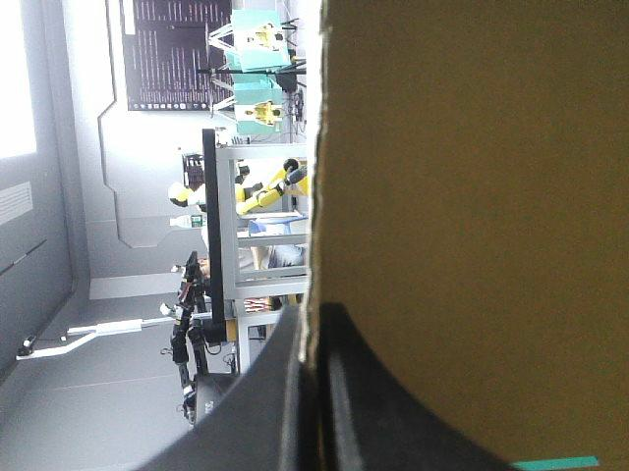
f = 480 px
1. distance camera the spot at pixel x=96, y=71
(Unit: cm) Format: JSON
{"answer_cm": 418.6}
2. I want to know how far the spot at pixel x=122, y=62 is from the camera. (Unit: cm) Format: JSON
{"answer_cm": 416.9}
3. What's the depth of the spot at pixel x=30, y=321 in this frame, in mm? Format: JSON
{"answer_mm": 3829}
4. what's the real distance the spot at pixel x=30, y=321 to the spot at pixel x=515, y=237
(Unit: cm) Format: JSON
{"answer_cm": 439.7}
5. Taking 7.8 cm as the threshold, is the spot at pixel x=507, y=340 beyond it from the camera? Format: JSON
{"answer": true}
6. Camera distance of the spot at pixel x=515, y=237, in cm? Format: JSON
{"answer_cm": 14.3}
